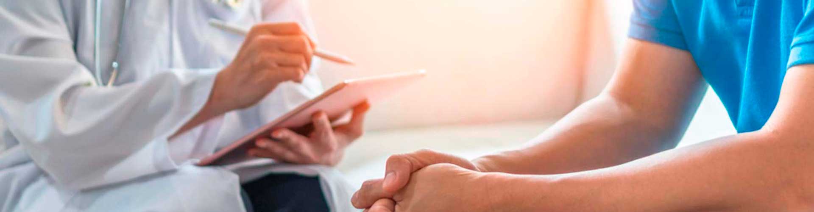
Taking its longest dimension, the clipboard located at <321, 103> measures about 9 inches.
The object referred to as the pen located at <315, 51> is roughly 6 inches long.
Measured in 3D, the distance from the pen located at <315, 51> to the clipboard located at <321, 103> is 3 inches.
